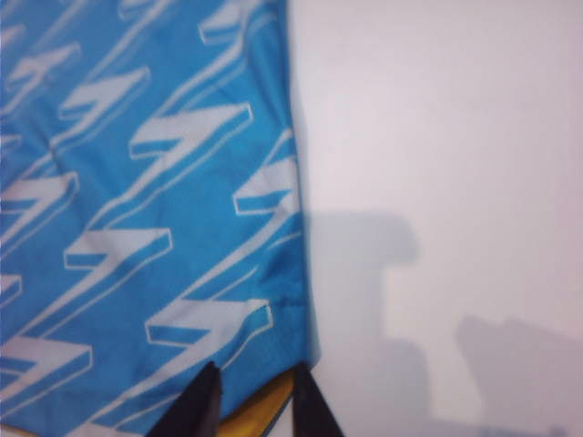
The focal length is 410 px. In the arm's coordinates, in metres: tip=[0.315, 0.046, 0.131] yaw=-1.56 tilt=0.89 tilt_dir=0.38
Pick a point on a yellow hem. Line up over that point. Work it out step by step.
Yellow hem: pixel (263, 408)
Going straight down, the gripper lands at: (376, 355)
Error right in the picture ≈ -0.056 m
Error up in the picture ≈ -0.027 m
Picture right, in the arm's axes = (cos(yaw), sin(yaw)) = (cos(-1.56), sin(-1.56)) = (0.011, -1.000)
Picture up, in the arm's axes = (-sin(yaw), cos(yaw)) = (1.000, 0.011)
Move = error right × picture right + error up × picture up = -0.056 × (0.011, -1.000) + (-0.027) × (1.000, 0.011) = (-0.028, 0.056) m
Goal = tip + move = (0.315, 0.046) + (-0.028, 0.056) = (0.287, 0.102) m
Length of the move = √((-0.028)² + 0.056²) = 0.063 m
Lined up before moving (within 0.02 m)? 0.063 ≥ 0.02, so no
